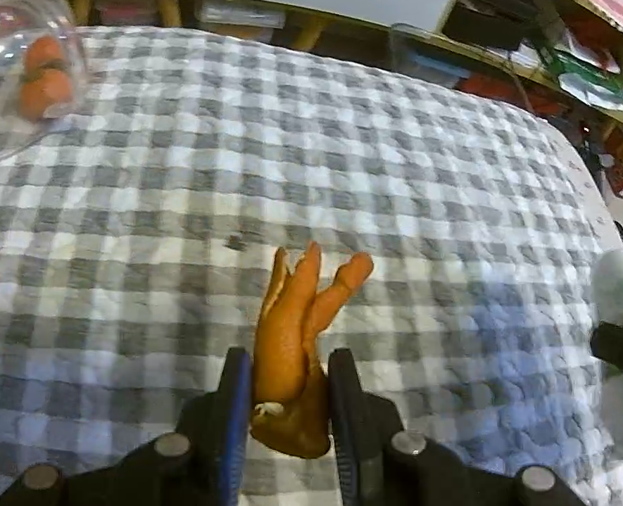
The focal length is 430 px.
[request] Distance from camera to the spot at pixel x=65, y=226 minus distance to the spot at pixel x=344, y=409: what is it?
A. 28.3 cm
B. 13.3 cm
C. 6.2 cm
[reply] B
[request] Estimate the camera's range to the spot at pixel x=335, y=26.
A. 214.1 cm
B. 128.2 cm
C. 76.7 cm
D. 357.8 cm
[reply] C
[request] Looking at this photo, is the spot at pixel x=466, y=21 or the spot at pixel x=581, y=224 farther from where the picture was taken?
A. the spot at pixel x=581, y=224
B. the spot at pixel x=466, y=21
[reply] B
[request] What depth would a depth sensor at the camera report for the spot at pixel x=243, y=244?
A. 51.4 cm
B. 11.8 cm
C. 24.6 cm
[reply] C
